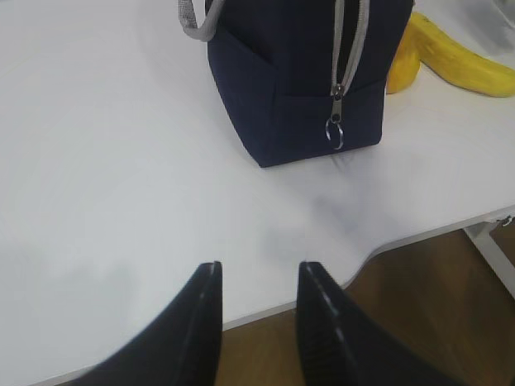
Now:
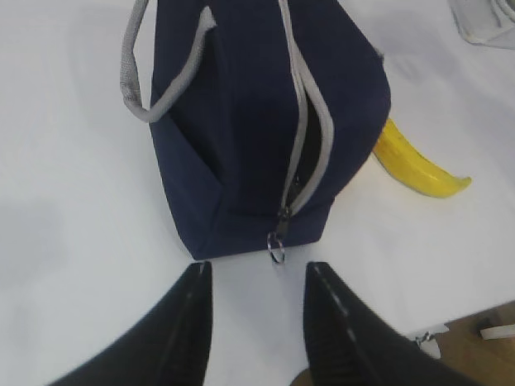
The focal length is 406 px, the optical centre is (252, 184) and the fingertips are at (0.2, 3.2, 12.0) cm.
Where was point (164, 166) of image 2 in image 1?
[224, 86]
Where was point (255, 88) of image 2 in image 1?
out of view
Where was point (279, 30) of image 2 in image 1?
out of view
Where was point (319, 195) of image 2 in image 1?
[368, 67]
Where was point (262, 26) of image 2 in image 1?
out of view
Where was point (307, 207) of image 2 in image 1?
[359, 85]
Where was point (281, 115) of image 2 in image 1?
out of view
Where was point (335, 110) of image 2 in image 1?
out of view
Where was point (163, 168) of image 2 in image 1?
[223, 89]
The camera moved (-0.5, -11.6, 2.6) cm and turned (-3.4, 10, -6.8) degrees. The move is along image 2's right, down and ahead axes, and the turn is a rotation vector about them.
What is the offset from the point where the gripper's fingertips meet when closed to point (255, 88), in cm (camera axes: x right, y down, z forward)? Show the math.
In image 1: out of view, so can't triangulate
Depth by eye ~ 23.0 cm
Right of the camera = (x - centre x) * depth / focal length = (255 - 252) * 23.0 / 406 = 0.2 cm
Down from the camera = (y - centre y) * depth / focal length = (88 - 184) * 23.0 / 406 = -5.4 cm
From the fingertips = (right, down, depth) - fingertips = (0.2, -5.4, 23.0) - (0.2, 3.2, 12.0) = (0.0, -8.6, 11.0) cm
Between the fingers? no
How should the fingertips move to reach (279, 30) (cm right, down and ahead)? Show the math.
In image 1: out of view, so can't triangulate
Depth by eye ~ 24.6 cm
Right of the camera = (x - centre x) * depth / focal length = (279 - 252) * 24.6 / 406 = 1.6 cm
Down from the camera = (y - centre y) * depth / focal length = (30 - 184) * 24.6 / 406 = -9.3 cm
From the fingertips = (right, down, depth) - fingertips = (1.6, -9.3, 24.6) - (0.2, 3.2, 12.0) = (1.4, -12.5, 12.6) cm
Between the fingers? no
